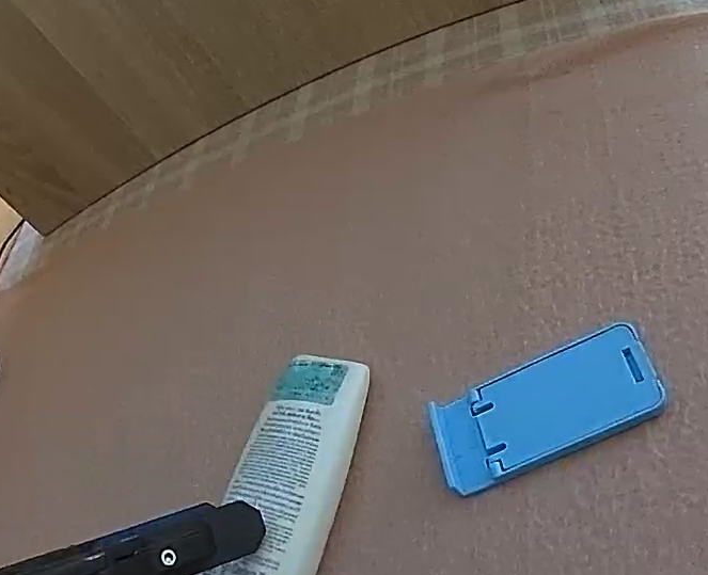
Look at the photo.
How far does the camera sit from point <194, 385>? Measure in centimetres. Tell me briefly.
Looking through the camera, point <194, 385> is about 32 cm away.

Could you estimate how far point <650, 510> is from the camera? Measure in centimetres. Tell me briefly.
The range from the camera to point <650, 510> is 17 cm.

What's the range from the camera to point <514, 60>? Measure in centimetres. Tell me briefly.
From the viewpoint of this photo, point <514, 60> is 33 cm away.

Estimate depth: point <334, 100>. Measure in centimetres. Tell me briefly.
Measured from the camera, point <334, 100> is 41 cm away.

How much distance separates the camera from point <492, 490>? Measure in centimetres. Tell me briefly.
From the lens, point <492, 490> is about 20 cm away.

